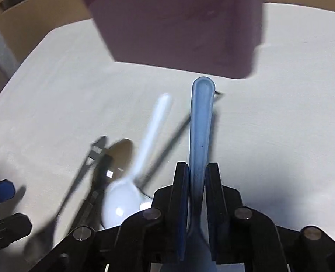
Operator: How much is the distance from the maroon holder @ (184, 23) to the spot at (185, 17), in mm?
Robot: about 7 millimetres
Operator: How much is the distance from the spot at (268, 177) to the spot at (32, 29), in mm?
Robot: about 567 millimetres
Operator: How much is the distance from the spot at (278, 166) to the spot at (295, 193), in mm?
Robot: about 24 millimetres
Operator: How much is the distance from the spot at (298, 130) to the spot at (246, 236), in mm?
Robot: about 119 millimetres
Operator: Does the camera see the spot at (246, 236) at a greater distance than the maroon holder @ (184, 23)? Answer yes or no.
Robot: no
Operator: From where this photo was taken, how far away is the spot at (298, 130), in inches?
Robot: about 6.2 inches
